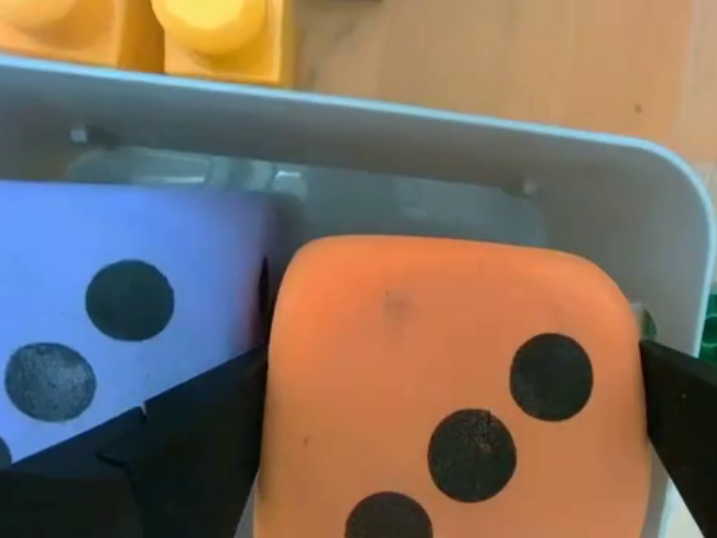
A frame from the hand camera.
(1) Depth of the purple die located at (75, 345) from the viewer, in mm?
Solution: Approx. 104 millimetres.
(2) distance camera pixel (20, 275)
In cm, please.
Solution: Approx. 10.3 centimetres.
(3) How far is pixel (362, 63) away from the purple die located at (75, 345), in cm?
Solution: Approx. 12.6 centimetres.
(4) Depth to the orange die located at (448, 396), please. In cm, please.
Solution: Approx. 8.7 centimetres.
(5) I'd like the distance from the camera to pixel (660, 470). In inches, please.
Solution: Approx. 3.6 inches.
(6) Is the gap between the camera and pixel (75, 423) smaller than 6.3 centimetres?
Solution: No.
